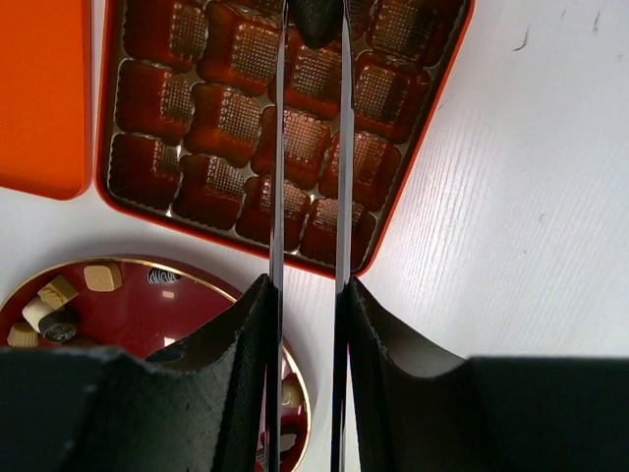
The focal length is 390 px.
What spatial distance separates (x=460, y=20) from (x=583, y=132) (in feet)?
0.42

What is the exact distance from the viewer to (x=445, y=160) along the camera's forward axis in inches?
10.61

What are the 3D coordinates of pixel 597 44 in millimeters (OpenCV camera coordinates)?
(173, -118, 235)

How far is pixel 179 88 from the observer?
0.773ft

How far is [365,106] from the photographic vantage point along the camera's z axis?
255 mm

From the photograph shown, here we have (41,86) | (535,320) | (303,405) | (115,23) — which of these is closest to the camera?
(115,23)

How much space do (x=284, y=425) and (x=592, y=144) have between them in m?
0.35

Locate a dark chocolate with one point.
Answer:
[314, 22]

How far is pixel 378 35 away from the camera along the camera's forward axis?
0.21m

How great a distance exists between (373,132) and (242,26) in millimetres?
108

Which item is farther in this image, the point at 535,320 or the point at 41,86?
the point at 535,320

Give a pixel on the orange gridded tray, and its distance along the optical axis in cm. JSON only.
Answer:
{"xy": [428, 107], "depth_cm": 20.5}

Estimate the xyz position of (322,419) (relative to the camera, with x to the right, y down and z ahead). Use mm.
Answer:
(7, 178, 371)

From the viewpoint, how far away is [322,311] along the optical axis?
32.5 centimetres

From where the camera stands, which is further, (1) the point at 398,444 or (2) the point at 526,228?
(2) the point at 526,228

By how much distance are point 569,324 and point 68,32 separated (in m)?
0.43

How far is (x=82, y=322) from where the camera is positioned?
34.6 centimetres

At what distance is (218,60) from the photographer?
9.25 inches

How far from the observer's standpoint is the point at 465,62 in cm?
24.5
